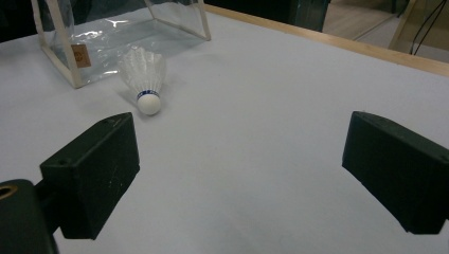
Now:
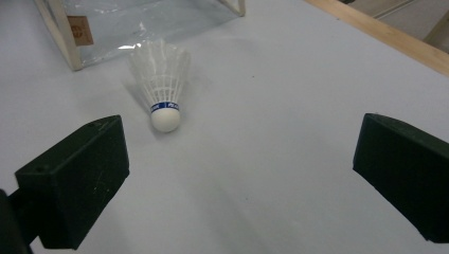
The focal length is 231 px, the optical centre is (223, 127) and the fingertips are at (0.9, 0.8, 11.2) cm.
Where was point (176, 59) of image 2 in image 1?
[154, 62]
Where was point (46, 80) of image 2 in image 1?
[53, 97]
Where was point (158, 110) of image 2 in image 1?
[142, 97]
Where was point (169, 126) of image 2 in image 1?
[152, 109]
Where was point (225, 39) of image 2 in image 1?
[195, 56]
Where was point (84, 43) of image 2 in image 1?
[83, 66]
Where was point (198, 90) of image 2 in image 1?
[175, 88]
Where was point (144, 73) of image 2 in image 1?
[130, 73]
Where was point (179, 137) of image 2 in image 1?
[161, 118]
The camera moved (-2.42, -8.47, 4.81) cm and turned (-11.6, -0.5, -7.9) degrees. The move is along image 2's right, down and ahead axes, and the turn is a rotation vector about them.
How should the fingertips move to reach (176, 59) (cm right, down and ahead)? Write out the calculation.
Same point in image 1: (154, 62)
Lens distortion: small
With the camera's turn undone = (154, 62) rotated by (11.6, 0.5, 7.9) degrees = (164, -2)
Parallax in y = -2 - 59 = -61 px
Pixels from centre = -2 - 127 = -129 px
Depth = (focal length × move down - pixels from centre × move ahead) / parallax = (231 × (-8.47) - (-129) × 4.81) / (-61) = (-1956.57 - (-620.49)) / (-61) = -1336.08 / (-61) = 21.9 cm
Right of the camera = (x - centre x) × depth / focal length = (176 - 223) × 21.9 / 231 = -4.5 cm
Down from the camera = (y - centre y) × depth / focal length = (59 - 127) × 21.9 / 231 = -6.4 cm
From the fingertips = (right, down, depth) - fingertips = (-4.5, -6.4, 21.9) - (0.9, 0.8, 11.2) = (-5.4, -7.2, 10.7) cm
Is that point where the fingertips would close? no
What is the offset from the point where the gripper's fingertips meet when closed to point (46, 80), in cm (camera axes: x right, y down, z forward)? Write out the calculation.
Same point in image 1: (53, 97)
Lens distortion: small
With the camera's turn undone = (53, 97) rotated by (11.6, 0.5, 7.9) degrees = (55, 23)
Parallax in y = 23 - 80 = -57 px
Pixels from centre = 23 - 127 = -104 px
Depth = (focal length × move down - pixels from centre × move ahead) / parallax = (231 × (-8.47) - (-104) × 4.81) / (-57) = (-1956.57 - (-500.24)) / (-57) = -1456.33 / (-57) = 25.5 cm
Right of the camera ≈ -19.8 cm
Down from the camera ≈ -5.2 cm
From the fingertips = (right, down, depth) - fingertips = (-19.8, -5.2, 25.5) - (0.9, 0.8, 11.2) = (-20.7, -6.0, 14.3) cm
Is that point where the fingertips would close? no
